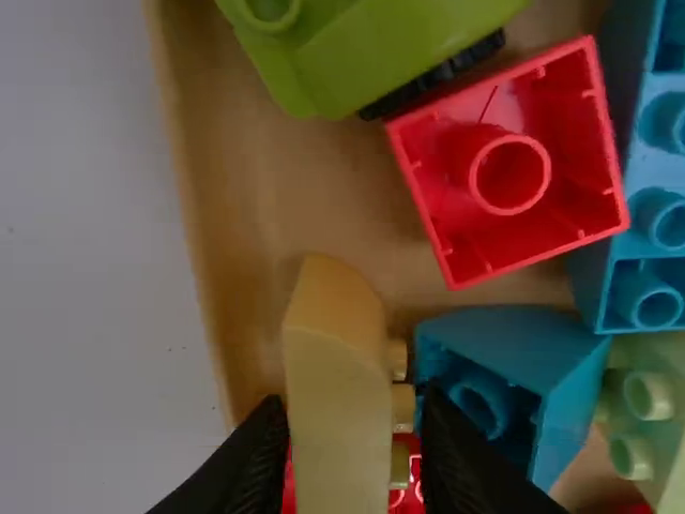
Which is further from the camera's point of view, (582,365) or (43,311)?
(43,311)

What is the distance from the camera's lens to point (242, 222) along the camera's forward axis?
0.333 ft

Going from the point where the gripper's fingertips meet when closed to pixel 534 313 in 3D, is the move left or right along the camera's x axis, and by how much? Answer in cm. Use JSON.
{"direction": "right", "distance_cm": 4.4}

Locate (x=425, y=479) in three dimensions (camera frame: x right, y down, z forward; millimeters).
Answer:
(16, 47, 90)

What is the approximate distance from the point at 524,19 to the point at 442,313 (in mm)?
66

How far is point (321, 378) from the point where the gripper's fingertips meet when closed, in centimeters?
2.5

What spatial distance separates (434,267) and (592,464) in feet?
0.272

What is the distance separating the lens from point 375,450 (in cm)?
7.8

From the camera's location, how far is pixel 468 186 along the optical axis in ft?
0.240

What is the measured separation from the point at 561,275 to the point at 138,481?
0.511 ft

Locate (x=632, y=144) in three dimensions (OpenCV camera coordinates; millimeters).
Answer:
(50, -21, 74)

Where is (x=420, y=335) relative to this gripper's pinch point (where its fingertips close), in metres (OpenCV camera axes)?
(0.015, -0.017, 0.001)

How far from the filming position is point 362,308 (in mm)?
88

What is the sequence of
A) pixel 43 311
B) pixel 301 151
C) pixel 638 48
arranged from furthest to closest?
pixel 43 311 > pixel 301 151 > pixel 638 48

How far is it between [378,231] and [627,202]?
0.170ft

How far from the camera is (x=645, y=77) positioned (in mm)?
70

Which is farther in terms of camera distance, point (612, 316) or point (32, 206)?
point (32, 206)

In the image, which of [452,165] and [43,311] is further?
[43,311]

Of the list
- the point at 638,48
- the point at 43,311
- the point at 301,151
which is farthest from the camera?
the point at 43,311

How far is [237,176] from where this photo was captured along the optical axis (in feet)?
0.318

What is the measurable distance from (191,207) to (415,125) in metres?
0.056

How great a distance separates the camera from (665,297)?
83mm

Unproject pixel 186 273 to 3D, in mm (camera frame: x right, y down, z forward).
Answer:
(-45, 3, 114)

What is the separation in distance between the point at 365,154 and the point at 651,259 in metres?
0.063

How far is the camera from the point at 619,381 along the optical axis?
92 mm

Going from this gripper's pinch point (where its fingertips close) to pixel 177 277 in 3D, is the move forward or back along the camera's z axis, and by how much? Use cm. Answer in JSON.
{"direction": "forward", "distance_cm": 2.0}

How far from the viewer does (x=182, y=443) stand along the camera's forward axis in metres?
0.140
